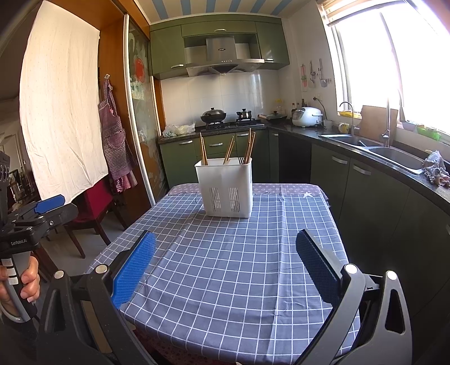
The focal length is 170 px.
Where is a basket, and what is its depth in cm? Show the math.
Position in the image: (225, 185)
Endpoints: (199, 189), (252, 187)
Span in the image = sqrt((252 - 199)^2 + (189 - 187)^2) = 53 px
Physical span: about 14.1 cm
Distance = focal length * physical span / span in the image = 170 * 14.1 / 53 = 45.2 cm
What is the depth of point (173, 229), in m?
0.463
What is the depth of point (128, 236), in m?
0.444
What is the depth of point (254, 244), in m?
0.377
